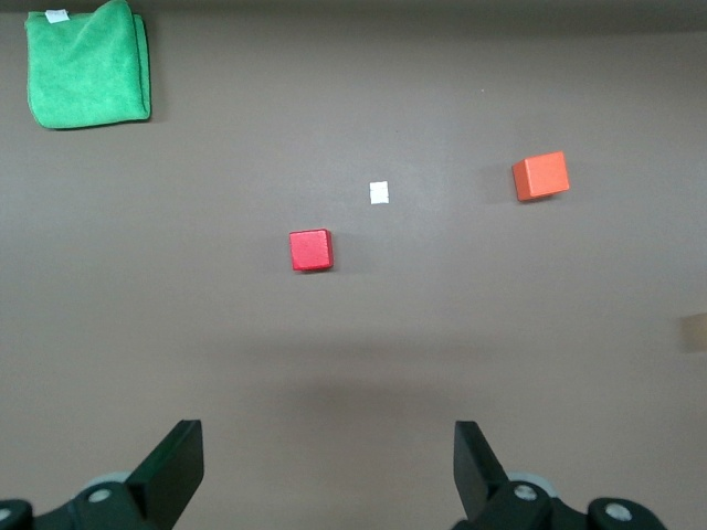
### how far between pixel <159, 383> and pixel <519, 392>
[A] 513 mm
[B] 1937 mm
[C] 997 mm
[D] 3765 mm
A

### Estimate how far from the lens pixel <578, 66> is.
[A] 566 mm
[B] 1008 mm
A

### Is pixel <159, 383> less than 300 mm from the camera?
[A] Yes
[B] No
B

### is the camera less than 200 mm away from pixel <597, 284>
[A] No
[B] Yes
A

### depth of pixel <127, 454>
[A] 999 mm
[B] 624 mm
B

